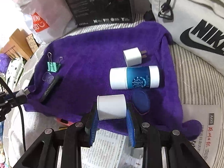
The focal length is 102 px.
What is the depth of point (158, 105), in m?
0.147
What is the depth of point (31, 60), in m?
0.347
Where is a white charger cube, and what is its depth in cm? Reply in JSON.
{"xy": [133, 57], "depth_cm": 17.7}
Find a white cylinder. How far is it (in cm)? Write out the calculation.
Position in the image: (111, 107)
Opposite edges: (97, 108), (126, 105)
Apparent span = √((126 − 97)² + (108 − 105)²) = 29 px
Physical span ≈ 3.2 cm
Distance = focal length × physical span / apparent span = 102 × 3.2 / 29 = 11.3 cm
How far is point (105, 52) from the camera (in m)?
0.235
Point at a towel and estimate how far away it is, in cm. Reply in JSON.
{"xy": [90, 49], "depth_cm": 25.3}
